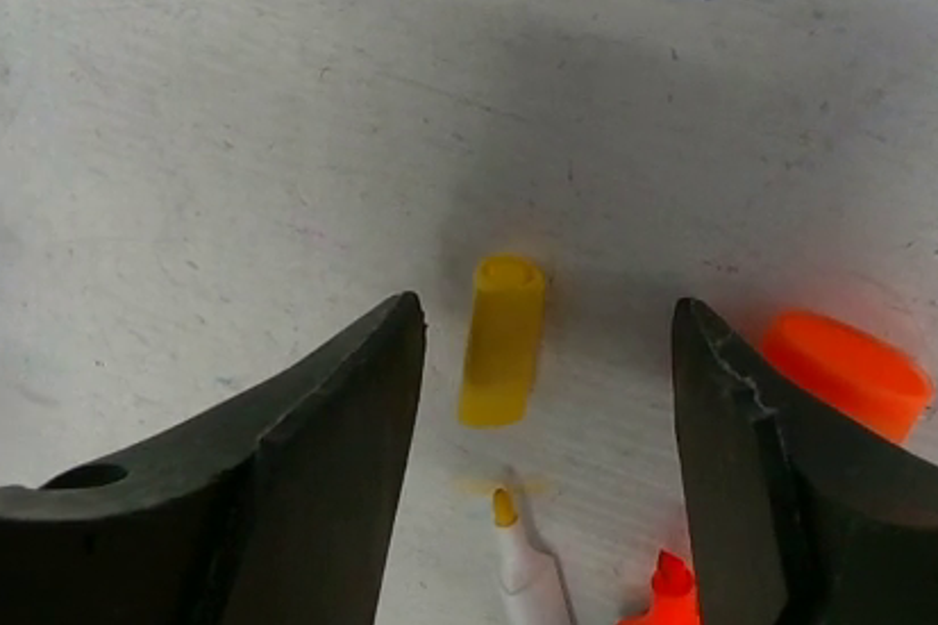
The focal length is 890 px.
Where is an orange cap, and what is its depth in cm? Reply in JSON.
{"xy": [866, 378], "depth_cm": 13.3}
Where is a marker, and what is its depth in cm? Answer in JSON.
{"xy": [532, 594], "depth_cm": 18.9}
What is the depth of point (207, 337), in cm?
18.6
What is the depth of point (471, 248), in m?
0.158
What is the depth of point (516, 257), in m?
0.156
